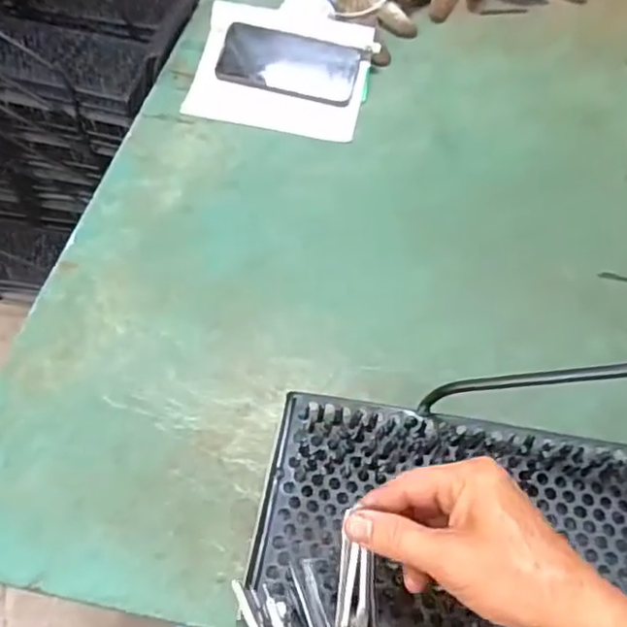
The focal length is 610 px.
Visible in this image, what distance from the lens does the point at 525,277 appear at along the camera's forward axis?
0.57 metres

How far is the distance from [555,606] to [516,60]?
2.298 feet

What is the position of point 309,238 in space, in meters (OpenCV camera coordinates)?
(-0.004, -0.075, 0.610)

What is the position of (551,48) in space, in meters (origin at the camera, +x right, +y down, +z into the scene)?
(0.317, -0.353, 0.810)

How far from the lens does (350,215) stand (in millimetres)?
617

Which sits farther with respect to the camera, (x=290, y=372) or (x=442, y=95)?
(x=442, y=95)

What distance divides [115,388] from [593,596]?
37.7 centimetres

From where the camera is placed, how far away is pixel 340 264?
590mm

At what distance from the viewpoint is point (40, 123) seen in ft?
3.66

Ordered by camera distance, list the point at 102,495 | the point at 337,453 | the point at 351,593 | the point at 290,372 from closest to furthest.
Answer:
the point at 351,593, the point at 337,453, the point at 102,495, the point at 290,372

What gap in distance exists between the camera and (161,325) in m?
0.55

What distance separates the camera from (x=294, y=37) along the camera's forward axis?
74.8 centimetres

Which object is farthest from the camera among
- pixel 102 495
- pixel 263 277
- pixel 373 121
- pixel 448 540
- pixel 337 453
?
pixel 373 121

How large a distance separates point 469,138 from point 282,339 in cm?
31.2

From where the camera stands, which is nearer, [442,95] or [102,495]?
[102,495]

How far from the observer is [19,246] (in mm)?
1240

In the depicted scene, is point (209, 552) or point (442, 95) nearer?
point (209, 552)

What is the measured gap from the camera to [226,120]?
2.259 ft

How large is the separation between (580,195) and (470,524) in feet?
1.50

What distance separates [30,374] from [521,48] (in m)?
0.72

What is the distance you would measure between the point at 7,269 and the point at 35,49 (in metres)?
0.43

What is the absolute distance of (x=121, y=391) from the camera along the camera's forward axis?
504mm

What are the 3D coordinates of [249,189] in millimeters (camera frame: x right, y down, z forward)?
(-67, -130, 639)
